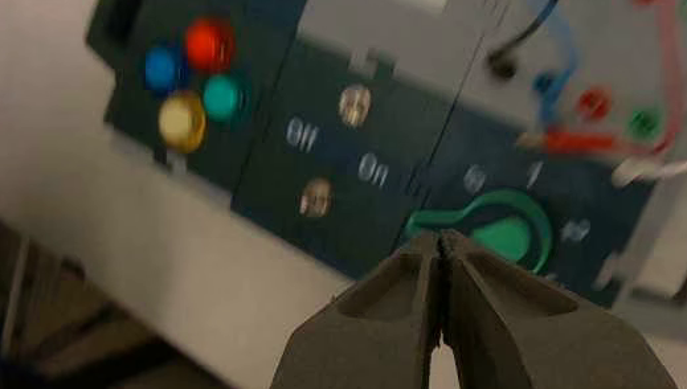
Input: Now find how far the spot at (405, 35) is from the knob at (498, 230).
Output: 108 mm
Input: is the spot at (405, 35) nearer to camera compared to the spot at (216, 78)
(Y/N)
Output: Y
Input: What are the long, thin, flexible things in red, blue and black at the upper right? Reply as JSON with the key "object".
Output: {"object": "cables"}
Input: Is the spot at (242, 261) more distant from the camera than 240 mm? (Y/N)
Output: Y
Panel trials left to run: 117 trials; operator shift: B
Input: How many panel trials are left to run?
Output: There are 117 trials left to run.
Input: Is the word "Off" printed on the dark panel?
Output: Yes, the word "Off" is printed on the dark panel.
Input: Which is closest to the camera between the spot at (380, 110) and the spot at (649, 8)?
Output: the spot at (649, 8)
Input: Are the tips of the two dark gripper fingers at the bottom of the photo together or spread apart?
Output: The tips of the gripper fingers are together.
